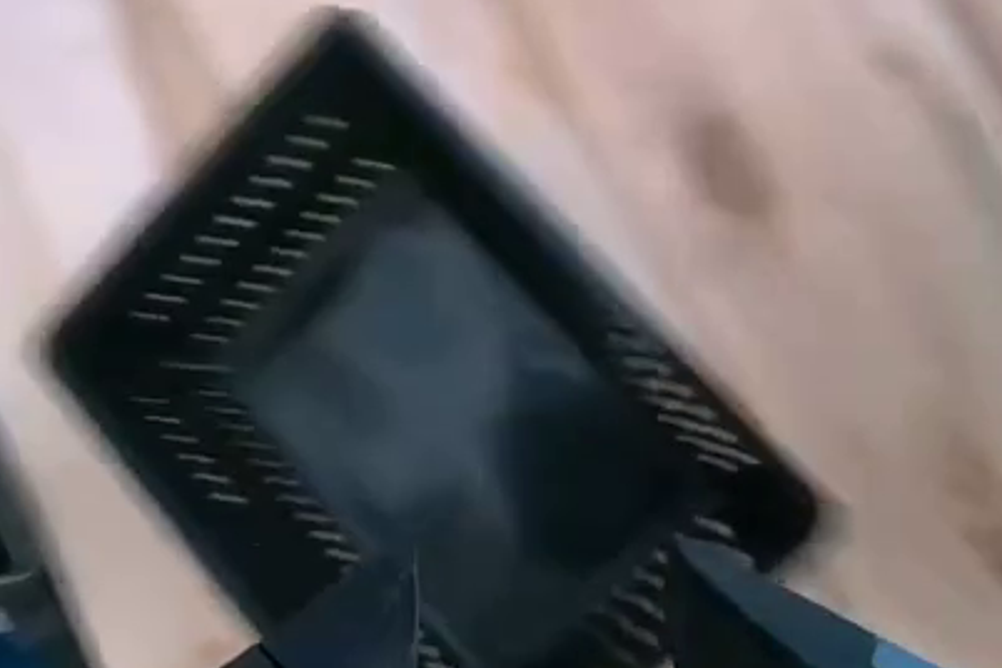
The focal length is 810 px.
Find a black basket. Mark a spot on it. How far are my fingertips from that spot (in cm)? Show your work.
Where the fingertips would meet: at (549, 575), depth ≈ 10.9 cm
Black basket: at (240, 305), depth ≈ 25.5 cm
Forward = object depth − fingertip depth = 25.5 − 10.9 = 14.6 cm
Right of the fingertips ≈ -8.3 cm
Down from the fingertips ≈ -6.0 cm
Distance = √(forward² + right² + down²) = √(14.6² + (-8.3)² + (-6.0)²) = 17.8 cm
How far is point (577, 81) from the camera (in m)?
0.231
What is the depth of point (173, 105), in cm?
26.0
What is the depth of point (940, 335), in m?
0.211
